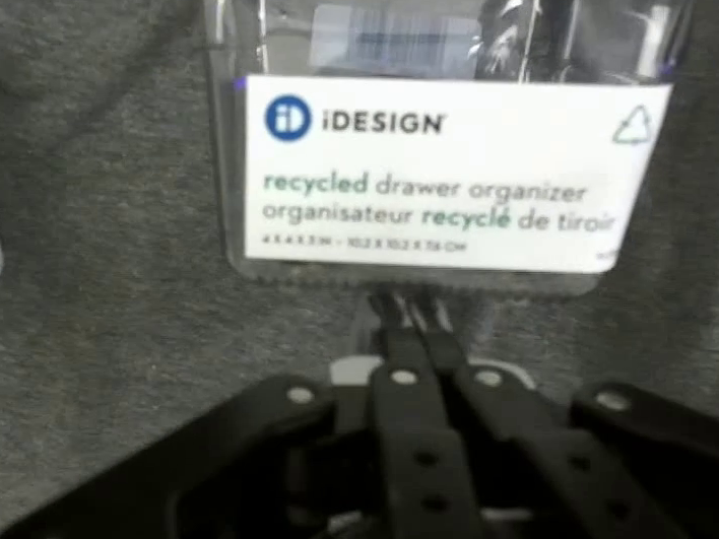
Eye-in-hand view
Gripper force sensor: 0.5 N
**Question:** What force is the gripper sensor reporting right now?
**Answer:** The gripper force sensor reads 0.5 N.

**Question:** What's the depth to the surface at (449, 490) (inches)? Format: JSON
**Answer:** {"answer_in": 3.7}

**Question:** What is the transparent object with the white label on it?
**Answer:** It is a clear plastic drawer organizer.

**Question:** depth from camera for the surface at (102, 429)
Answer in inches. Format: JSON
**Answer:** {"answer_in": 10.3}

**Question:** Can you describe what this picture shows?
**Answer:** A black robotic gripper is reaching toward a clear plastic container with a white printed label, on a dark gray surface.

**Question:** Need to know the nearer one: the surface at (108, 11) or the surface at (376, 516). Format: JSON
**Answer:** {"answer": "surface at (376, 516)"}

**Question:** Let me know the depth of the gray cloth located at (82, 305). Answer in inches. Format: JSON
**Answer:** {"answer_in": 9.9}

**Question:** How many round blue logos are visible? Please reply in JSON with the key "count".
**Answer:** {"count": 1}

